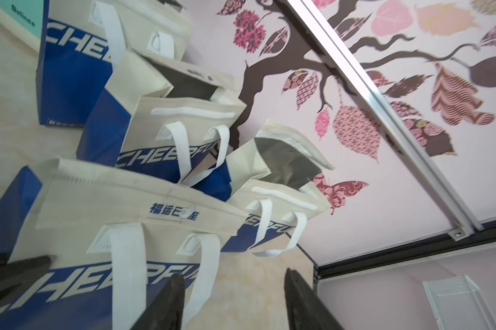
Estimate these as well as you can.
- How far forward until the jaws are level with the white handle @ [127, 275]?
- 4.3 centimeters or so.
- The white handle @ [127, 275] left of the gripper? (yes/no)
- Yes
